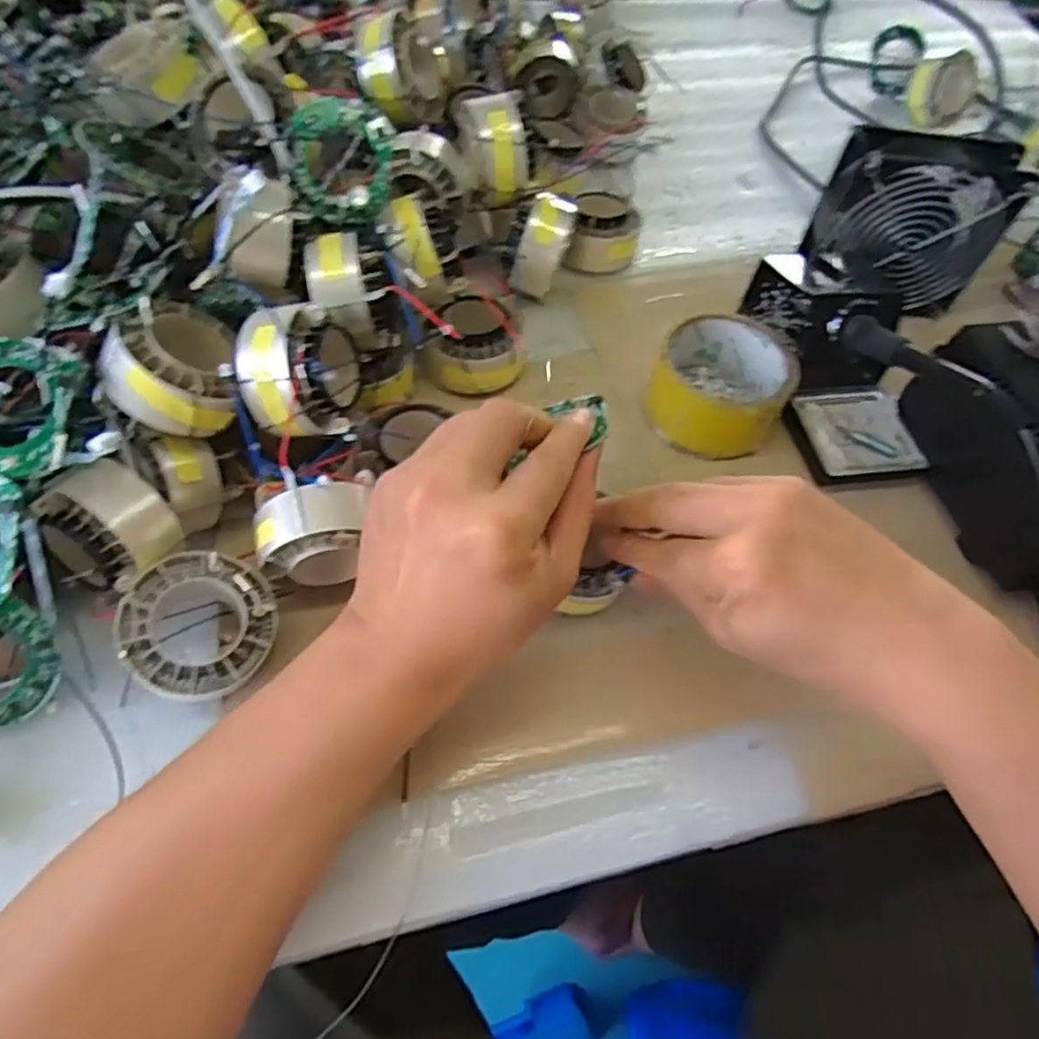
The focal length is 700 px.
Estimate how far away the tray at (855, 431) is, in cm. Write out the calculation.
Edge pixels: (784, 415), (927, 468)
Physical size ≈ 9.9 cm
Apparent size = √((927 - 784)² + (468 - 415)²) = 153 px
Depth = focal length × physical size / apparent size = 700 × 9.9 / 153 = 45.3 cm
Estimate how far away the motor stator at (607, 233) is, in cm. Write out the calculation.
Edge pixels: (600, 191), (600, 276)
Physical size ≈ 6.6 cm
Apparent size = 276 - 191 = 85 px
Depth = focal length × physical size / apparent size = 700 × 6.6 / 85 = 54.4 cm
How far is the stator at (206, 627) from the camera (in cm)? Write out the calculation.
Edge pixels: (113, 625), (278, 625)
Physical size ≈ 7.7 cm
Apparent size = 278 - 113 = 165 px
Depth = focal length × physical size / apparent size = 700 × 7.7 / 165 = 32.7 cm
